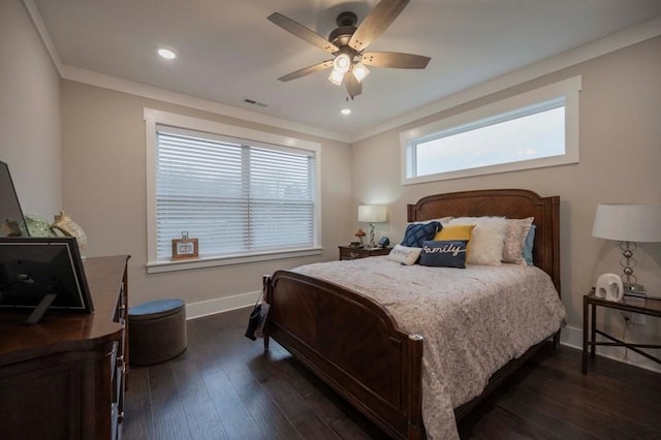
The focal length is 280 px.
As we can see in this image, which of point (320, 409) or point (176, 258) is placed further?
point (176, 258)

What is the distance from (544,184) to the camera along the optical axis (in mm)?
2744

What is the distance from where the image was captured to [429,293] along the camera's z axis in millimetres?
1653

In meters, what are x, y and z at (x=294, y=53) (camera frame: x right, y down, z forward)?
(-0.32, -1.48, 2.48)

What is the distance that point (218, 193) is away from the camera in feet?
12.0

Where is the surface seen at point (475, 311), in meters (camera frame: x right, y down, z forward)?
(0.86, 0.54, 1.65)

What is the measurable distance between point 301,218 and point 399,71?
2.48 metres

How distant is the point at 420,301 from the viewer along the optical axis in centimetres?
154

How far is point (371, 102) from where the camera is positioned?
3553 mm

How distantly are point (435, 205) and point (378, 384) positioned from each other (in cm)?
256

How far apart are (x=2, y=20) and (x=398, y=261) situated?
318cm

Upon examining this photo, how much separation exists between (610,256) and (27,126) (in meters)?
4.59

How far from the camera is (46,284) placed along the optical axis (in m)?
0.85

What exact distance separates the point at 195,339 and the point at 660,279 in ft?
13.1

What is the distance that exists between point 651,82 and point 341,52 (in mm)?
2430

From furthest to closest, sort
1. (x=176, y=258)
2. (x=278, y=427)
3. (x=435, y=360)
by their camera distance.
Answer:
1. (x=176, y=258)
2. (x=278, y=427)
3. (x=435, y=360)

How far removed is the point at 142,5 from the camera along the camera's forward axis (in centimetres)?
193

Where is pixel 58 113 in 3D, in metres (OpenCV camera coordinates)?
(-2.53, -0.99, 2.59)

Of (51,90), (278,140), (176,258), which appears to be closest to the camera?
(51,90)

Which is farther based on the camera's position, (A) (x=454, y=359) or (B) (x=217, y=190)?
(B) (x=217, y=190)

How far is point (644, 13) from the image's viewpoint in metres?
2.08

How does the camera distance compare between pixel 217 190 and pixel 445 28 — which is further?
pixel 217 190

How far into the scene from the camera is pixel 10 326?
2.51ft
